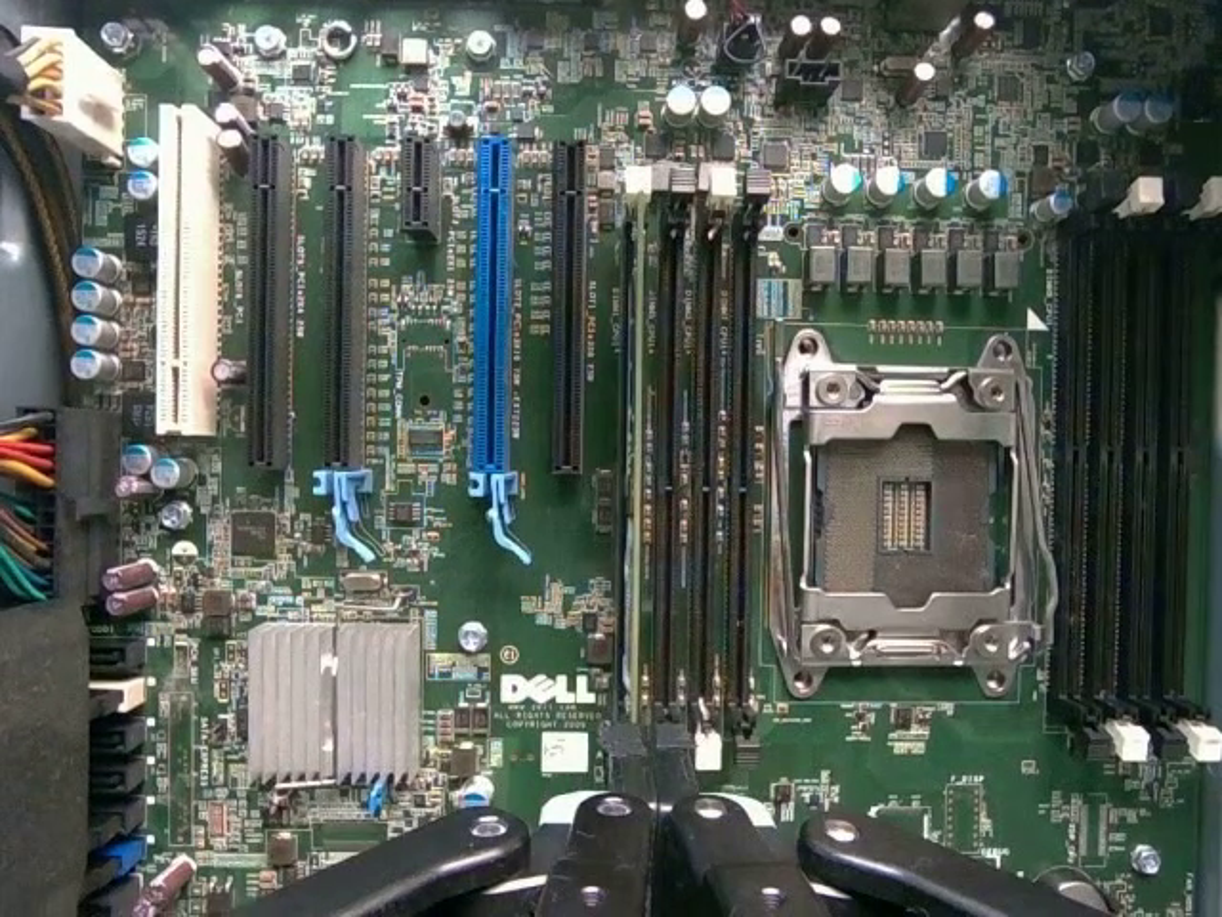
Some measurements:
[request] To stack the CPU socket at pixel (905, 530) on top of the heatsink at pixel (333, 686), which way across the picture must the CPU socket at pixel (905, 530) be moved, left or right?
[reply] left
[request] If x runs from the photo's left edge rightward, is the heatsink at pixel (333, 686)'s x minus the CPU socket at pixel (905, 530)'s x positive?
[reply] no
